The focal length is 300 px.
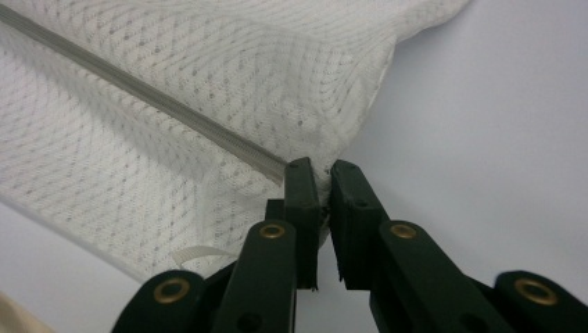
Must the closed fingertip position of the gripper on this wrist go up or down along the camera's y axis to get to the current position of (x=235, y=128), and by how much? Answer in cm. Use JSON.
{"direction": "up", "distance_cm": 2.3}

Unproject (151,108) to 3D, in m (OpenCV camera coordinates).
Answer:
(-0.068, -0.027, 0.143)

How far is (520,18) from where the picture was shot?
191mm

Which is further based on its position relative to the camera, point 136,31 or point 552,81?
point 552,81

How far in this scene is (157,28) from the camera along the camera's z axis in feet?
0.456

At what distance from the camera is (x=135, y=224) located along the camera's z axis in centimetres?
13.4

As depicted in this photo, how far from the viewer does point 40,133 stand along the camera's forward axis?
0.522 feet

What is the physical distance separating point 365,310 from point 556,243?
10.6 centimetres

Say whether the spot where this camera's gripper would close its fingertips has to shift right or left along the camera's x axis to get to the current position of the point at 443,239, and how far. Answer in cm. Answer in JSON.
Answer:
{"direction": "right", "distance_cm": 6.7}

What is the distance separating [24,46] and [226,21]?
0.400ft

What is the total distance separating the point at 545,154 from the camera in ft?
0.549

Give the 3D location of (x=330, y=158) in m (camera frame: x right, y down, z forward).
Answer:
(0.014, -0.003, 0.115)

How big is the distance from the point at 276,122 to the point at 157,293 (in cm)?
8.5

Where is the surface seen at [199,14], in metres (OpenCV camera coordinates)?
(-0.043, -0.069, 0.136)

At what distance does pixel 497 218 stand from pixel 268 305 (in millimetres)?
154

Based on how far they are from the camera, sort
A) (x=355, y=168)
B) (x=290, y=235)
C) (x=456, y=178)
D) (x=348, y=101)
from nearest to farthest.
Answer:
(x=290, y=235) → (x=355, y=168) → (x=348, y=101) → (x=456, y=178)

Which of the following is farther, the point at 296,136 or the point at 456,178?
the point at 456,178

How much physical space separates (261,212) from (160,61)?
86 mm

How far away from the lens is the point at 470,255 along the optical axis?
0.496 feet

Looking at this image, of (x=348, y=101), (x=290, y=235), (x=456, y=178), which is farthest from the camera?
(x=456, y=178)

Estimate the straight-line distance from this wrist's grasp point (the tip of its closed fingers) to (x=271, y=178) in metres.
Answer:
0.024

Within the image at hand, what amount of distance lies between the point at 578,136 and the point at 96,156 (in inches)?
10.39

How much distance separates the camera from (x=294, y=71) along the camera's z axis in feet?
0.431

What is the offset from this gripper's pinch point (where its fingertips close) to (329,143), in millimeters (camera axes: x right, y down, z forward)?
(5, -15, 6)

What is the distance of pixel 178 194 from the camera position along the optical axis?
141 mm

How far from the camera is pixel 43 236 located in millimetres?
141

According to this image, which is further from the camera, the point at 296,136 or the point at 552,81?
the point at 552,81
